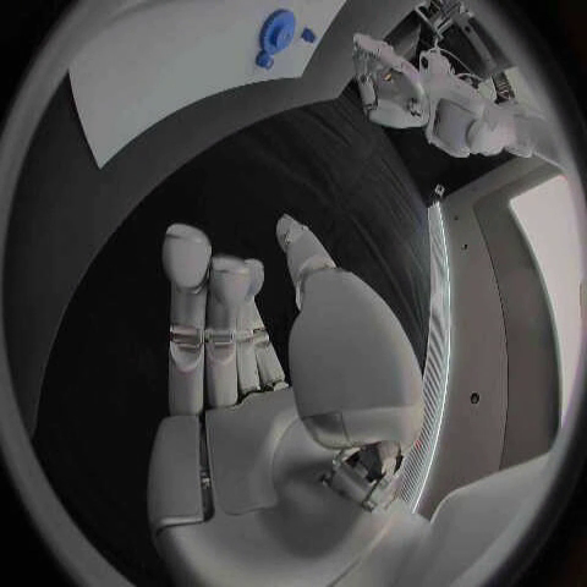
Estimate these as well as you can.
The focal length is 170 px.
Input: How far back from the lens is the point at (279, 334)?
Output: Relative to the camera, the point at (279, 334) sits at a depth of 56.2 cm.
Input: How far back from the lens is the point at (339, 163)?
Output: Relative to the camera, the point at (339, 163) sits at a depth of 93.9 cm.
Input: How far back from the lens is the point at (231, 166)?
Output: Relative to the camera, the point at (231, 166) sits at a depth of 59.8 cm.
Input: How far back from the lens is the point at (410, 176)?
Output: Relative to the camera, the point at (410, 176) sits at a depth of 171.5 cm.
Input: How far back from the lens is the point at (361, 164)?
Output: Relative to the camera, the point at (361, 164) sits at a depth of 107.9 cm.
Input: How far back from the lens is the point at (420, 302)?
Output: Relative to the camera, the point at (420, 302) sits at a depth of 107.7 cm.
